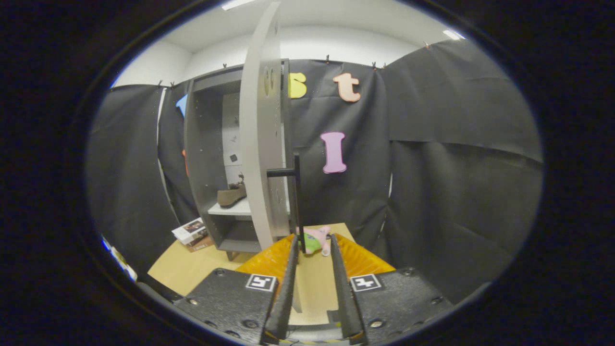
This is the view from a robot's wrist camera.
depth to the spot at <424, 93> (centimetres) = 56
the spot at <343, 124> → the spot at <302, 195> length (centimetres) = 63
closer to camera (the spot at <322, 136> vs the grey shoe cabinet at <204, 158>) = grey shoe cabinet at <204, 158>
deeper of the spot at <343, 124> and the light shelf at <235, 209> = spot at <343, 124>
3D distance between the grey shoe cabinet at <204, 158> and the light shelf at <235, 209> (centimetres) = 28
